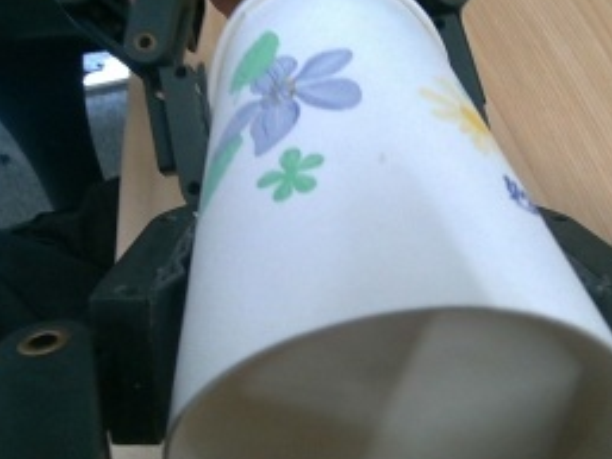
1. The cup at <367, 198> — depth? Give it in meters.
0.063 meters
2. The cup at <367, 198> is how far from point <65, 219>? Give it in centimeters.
39.9 centimeters
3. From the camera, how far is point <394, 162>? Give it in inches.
2.6 inches
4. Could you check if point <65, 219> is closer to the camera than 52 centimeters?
yes
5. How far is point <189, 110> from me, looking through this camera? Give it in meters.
0.112 meters
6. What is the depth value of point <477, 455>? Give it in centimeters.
8.6 centimeters
